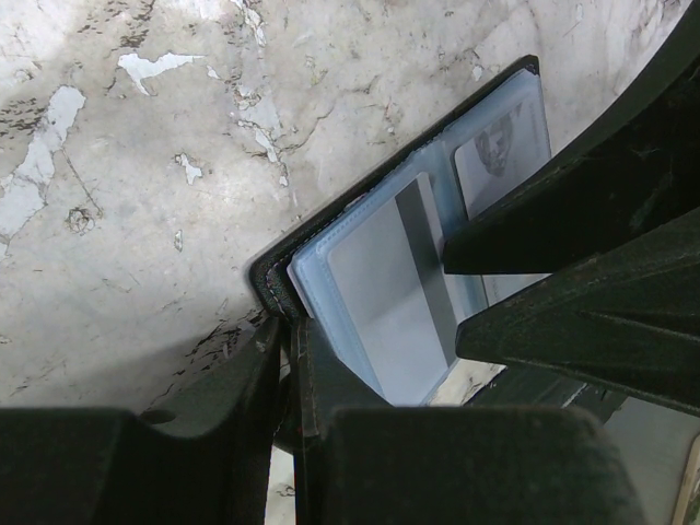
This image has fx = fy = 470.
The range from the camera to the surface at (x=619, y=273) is 0.123 m.
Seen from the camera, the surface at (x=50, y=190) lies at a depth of 0.100 m.
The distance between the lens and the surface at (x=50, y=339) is 0.106 m.
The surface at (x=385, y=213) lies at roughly 0.161 m from the camera.
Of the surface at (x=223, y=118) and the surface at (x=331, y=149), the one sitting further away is the surface at (x=331, y=149).
